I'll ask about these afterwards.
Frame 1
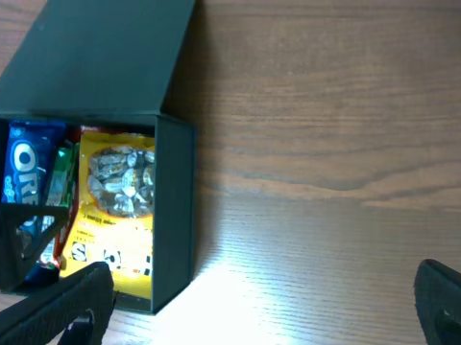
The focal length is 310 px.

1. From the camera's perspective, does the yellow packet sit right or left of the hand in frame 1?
left
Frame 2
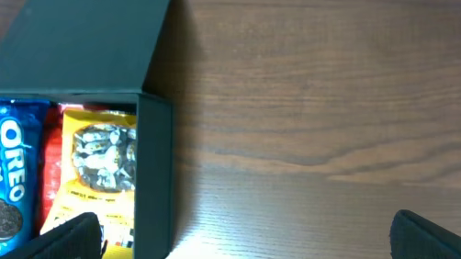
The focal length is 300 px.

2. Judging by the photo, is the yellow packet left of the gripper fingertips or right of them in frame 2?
left
